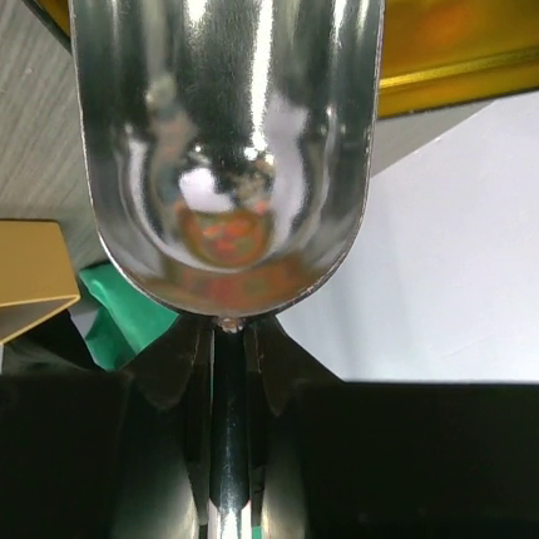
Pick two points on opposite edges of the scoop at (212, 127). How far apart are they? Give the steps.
Physical size ≈ 6.1 cm
Endpoints: (83, 127), (372, 127)
Size in the image = 372 − 83 = 289 px
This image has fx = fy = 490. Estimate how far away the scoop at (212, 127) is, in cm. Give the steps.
Depth = focal length × physical size / size in the image = 490 × 6.1 / 289 = 10.3 cm
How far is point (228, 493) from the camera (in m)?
0.087
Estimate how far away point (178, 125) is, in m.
0.099
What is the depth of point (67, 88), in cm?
19.4
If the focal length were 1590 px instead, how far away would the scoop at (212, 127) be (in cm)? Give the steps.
Depth = focal length × physical size / size in the image = 1590 × 6.1 / 289 = 33.6 cm
